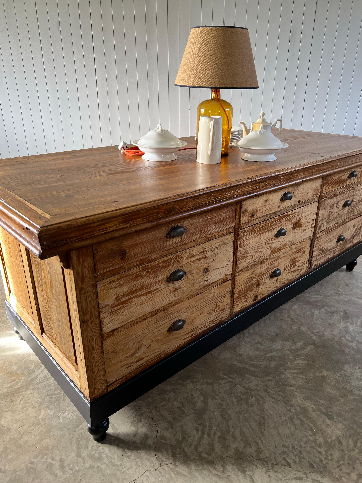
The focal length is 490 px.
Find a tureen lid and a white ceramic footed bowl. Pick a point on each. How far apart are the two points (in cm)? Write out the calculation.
Tureen lid: at (260, 139), depth ≈ 223.3 cm
White ceramic footed bowl: at (259, 152), depth ≈ 224.0 cm
Gap in the image plane ≈ 5.9 cm
Depth gap = 224.0 − 223.3 = 0.7 cm
Total distance = √(gap in the image plane² + depth gap²) = √(5.9² + 0.7²) = 5.9 cm
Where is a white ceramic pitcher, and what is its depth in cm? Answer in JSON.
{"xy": [209, 140], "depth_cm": 213.9}
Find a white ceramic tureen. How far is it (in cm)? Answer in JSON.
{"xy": [159, 145], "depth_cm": 216.3}
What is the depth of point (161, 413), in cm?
205.0
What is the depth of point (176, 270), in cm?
190.2
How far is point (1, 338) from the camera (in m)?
2.458
